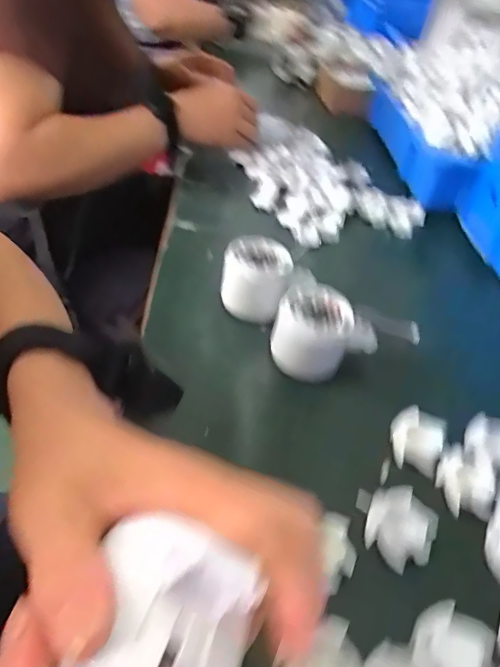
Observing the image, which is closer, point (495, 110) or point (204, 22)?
point (495, 110)

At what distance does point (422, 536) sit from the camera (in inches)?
12.29

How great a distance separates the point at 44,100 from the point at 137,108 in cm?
11.8

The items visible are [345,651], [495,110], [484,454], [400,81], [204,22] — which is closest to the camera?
[345,651]

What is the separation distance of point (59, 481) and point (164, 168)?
0.54 m

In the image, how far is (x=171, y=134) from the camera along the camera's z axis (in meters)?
0.62

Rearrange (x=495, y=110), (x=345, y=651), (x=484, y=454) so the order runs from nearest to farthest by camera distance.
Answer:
(x=345, y=651) < (x=484, y=454) < (x=495, y=110)

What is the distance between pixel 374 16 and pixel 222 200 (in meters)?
0.91

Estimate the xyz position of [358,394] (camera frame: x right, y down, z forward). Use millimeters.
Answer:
(89, 50, 420)

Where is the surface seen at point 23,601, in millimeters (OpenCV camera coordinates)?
(-65, 77, 147)

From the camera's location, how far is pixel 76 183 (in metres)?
0.63

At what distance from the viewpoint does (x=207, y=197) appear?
0.62 meters

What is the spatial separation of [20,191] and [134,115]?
16.4cm

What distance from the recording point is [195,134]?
26.94 inches

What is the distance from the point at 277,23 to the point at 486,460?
995 mm

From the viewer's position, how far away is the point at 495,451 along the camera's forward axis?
37.1cm

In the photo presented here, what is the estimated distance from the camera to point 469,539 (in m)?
0.32

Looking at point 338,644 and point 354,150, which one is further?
point 354,150

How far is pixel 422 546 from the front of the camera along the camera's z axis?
308 millimetres

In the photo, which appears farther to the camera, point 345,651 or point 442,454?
point 442,454

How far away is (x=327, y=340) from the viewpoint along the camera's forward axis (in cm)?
38.3

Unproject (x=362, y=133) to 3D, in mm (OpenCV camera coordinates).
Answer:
(180, -318, 813)

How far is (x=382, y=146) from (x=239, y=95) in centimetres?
24.8
